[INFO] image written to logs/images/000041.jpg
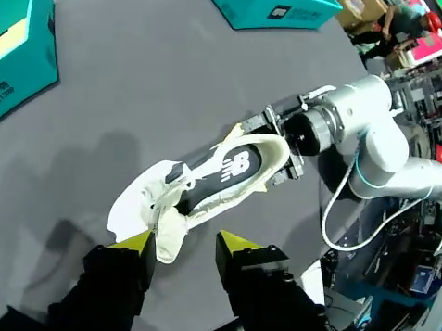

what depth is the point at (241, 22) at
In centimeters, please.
36 centimetres.
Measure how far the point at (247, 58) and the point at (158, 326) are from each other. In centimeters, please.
61 centimetres.
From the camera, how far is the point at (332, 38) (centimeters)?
53 centimetres.
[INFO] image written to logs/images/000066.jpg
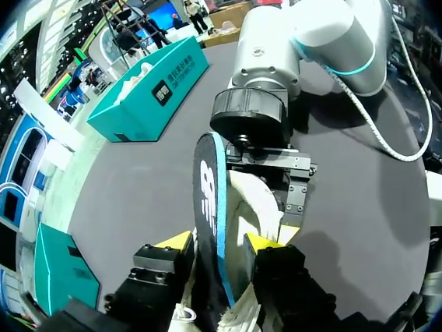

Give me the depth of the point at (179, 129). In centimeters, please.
38 centimetres.
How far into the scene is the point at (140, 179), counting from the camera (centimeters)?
35 centimetres.
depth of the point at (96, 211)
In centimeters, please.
36 centimetres.
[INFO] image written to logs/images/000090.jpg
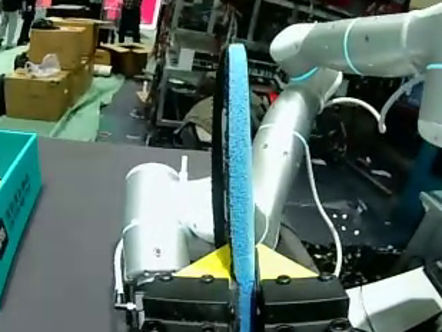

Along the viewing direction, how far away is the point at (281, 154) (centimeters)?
51 centimetres.
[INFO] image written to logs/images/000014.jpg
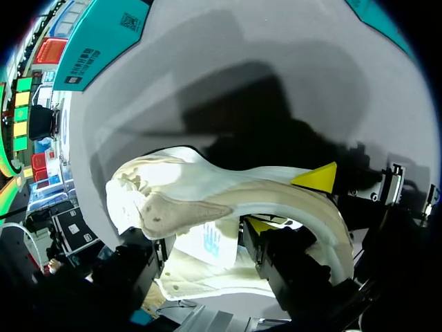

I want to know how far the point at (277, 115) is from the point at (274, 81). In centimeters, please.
4 centimetres.
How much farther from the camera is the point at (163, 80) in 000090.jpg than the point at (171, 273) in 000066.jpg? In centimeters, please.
228 centimetres.
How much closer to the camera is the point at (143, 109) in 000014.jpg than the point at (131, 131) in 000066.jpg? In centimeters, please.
19 centimetres.
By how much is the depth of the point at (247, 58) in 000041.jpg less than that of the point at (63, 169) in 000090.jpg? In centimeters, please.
35 centimetres.
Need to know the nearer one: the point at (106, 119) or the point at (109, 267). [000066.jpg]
The point at (109, 267).
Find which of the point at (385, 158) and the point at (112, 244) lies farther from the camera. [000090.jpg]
The point at (385, 158).
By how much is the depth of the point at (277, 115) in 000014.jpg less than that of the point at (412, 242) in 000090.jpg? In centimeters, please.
97 centimetres.
